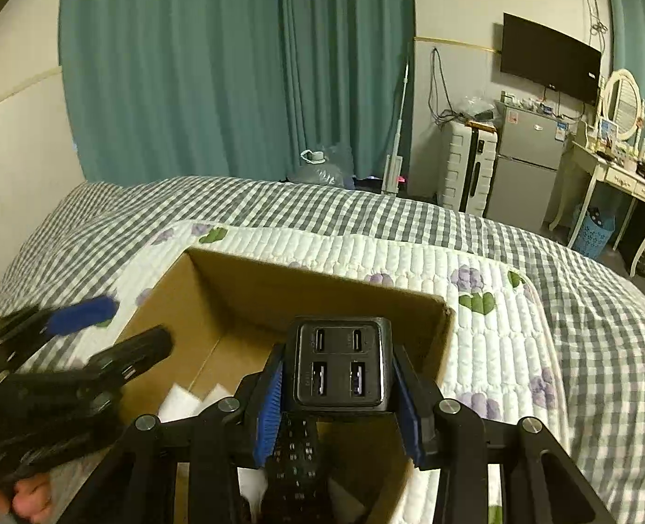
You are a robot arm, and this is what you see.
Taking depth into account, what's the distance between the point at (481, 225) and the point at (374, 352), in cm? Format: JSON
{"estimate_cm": 37}
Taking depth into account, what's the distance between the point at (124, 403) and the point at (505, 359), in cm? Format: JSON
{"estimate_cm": 33}
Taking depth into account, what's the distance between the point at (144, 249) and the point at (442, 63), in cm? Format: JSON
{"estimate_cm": 186}
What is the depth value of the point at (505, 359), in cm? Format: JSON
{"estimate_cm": 22}
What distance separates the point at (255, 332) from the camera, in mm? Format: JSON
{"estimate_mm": 280}
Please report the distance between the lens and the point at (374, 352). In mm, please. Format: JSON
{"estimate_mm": 95}
